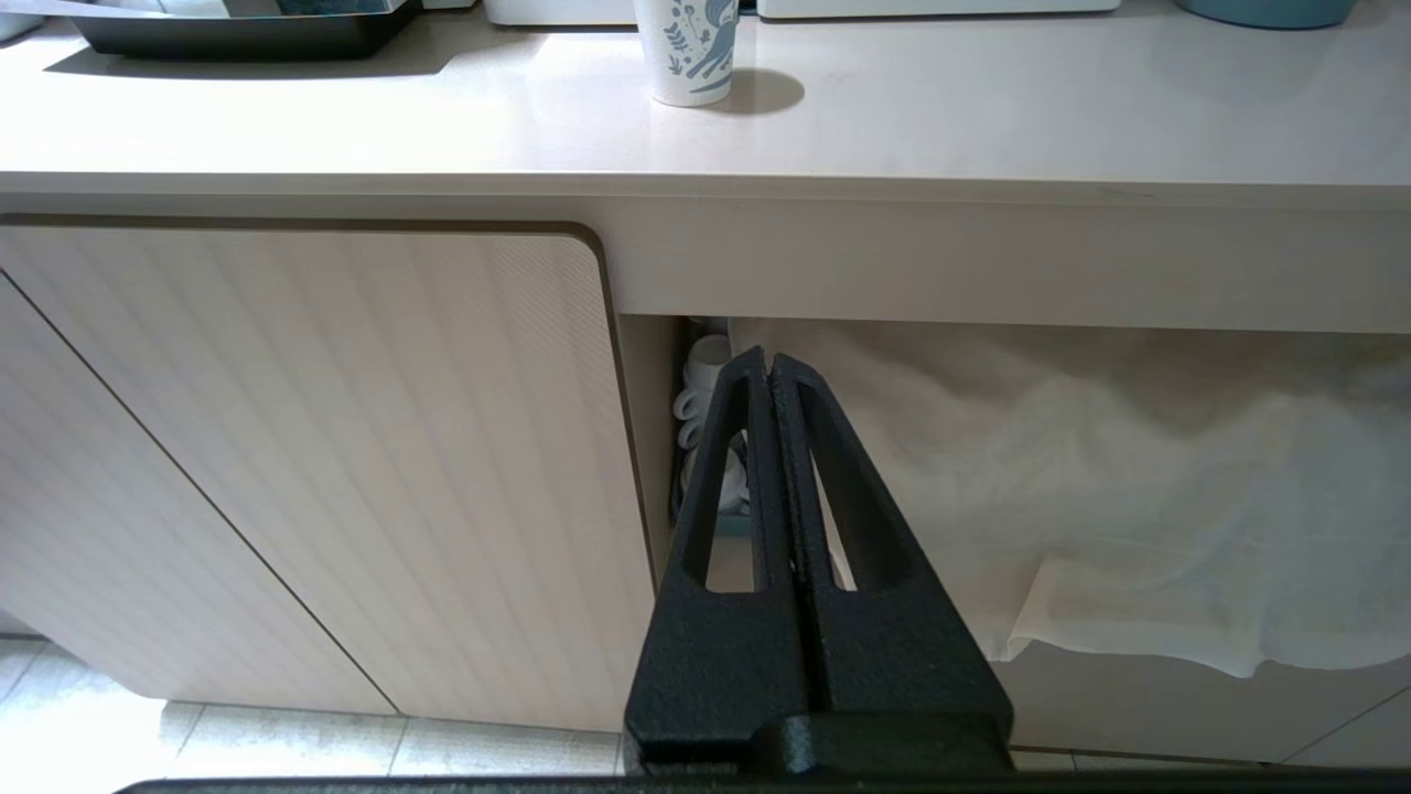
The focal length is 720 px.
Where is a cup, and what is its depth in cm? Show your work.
Pixel: (684, 75)
Opposite edges: (644, 53), (732, 53)
Size in the image = 732 - 644 = 88 px
Real size ≈ 5.5 cm
Distance from the camera = focal length · real size / size in the image = 720 · 5.5 / 88 = 45.0 cm
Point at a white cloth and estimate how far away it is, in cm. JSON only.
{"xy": [1149, 478], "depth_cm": 68.8}
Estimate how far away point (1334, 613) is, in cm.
71.3
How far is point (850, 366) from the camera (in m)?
0.729
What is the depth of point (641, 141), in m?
0.431
